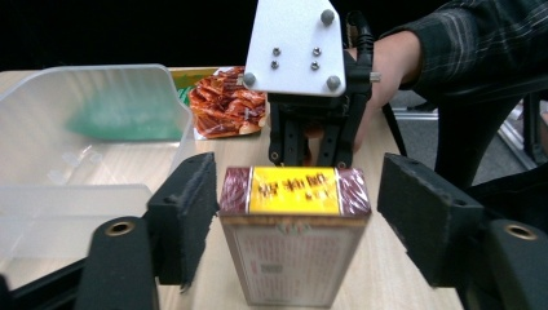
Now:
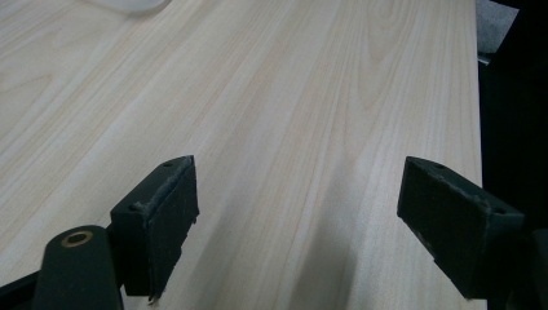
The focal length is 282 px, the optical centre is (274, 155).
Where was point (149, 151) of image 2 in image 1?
out of view
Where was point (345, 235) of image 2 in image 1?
out of view
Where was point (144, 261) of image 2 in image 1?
on the gripper
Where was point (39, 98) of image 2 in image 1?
out of view
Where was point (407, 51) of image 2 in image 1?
[385, 290]
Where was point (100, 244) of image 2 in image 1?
on the gripper
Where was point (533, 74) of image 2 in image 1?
[480, 191]
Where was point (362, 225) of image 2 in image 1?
out of view
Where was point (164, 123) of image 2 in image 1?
out of view
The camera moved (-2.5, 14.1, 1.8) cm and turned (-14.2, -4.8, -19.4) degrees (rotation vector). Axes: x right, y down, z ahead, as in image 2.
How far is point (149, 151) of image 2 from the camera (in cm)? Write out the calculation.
In image 1: out of view, so can't triangulate
Estimated depth ~ 13.5 cm
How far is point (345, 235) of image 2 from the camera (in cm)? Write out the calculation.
In image 1: out of view, so can't triangulate
Estimated depth ~ 12.5 cm
